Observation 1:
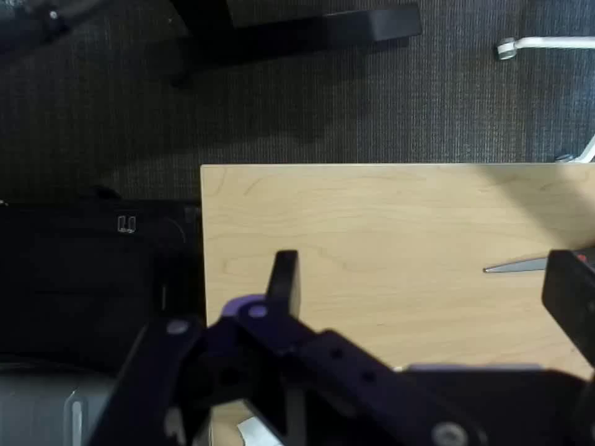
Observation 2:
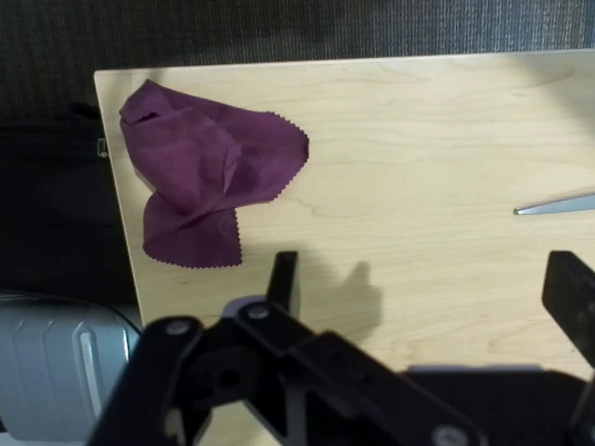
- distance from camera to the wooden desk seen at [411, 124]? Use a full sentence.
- From where the picture was taken, the wooden desk seen at [411, 124] is about 0.311m away.
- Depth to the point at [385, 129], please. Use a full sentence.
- By my estimate, the point at [385, 129] is 0.312m from the camera.
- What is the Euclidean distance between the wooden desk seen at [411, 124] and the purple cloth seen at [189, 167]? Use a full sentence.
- The segment joining the wooden desk seen at [411, 124] and the purple cloth seen at [189, 167] has a length of 0.151m.
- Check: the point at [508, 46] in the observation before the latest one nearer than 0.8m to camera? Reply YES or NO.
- NO
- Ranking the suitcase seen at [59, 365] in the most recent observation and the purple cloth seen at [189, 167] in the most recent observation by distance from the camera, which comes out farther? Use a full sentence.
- Ranking the suitcase seen at [59, 365] in the most recent observation and the purple cloth seen at [189, 167] in the most recent observation by depth, the farther comes out as the suitcase.
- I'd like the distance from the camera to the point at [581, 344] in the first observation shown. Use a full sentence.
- Relative to the camera, the point at [581, 344] in the first observation shown sits at a depth of 0.129m.
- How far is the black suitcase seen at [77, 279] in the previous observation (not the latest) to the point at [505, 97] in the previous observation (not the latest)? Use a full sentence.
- The distance of the black suitcase seen at [77, 279] in the previous observation (not the latest) from the point at [505, 97] in the previous observation (not the latest) is about 1.155m.
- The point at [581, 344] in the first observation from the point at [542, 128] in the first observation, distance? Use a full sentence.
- The direct distance between the point at [581, 344] in the first observation and the point at [542, 128] in the first observation works out to 1.304m.
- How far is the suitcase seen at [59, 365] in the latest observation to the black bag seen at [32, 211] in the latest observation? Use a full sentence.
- The actual distance between the suitcase seen at [59, 365] in the latest observation and the black bag seen at [32, 211] in the latest observation is close to 0.337m.
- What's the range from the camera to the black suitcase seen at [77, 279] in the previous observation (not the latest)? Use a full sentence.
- The black suitcase seen at [77, 279] in the previous observation (not the latest) appears at a camera distance of 0.972m.
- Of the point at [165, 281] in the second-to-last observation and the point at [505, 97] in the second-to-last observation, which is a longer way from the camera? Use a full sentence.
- Between the point at [165, 281] in the second-to-last observation and the point at [505, 97] in the second-to-last observation, the one lying at greater depth is the point at [505, 97] in the second-to-last observation.
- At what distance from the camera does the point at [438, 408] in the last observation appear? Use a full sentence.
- The camera sees the point at [438, 408] in the last observation at a depth of 0.072m.
